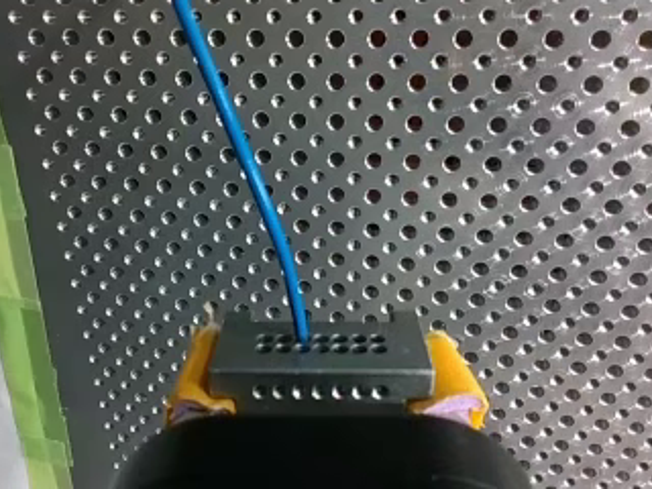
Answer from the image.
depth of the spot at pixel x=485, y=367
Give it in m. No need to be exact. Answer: That's 0.37 m.
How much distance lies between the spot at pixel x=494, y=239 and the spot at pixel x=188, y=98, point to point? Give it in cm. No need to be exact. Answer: approx 18 cm
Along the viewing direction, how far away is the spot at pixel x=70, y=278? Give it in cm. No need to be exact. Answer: Depth: 39 cm.
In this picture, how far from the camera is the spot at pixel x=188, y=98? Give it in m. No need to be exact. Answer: That's 0.33 m.
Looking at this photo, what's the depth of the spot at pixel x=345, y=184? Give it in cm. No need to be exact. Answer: 33 cm, roughly.
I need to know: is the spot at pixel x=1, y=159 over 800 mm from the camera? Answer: no
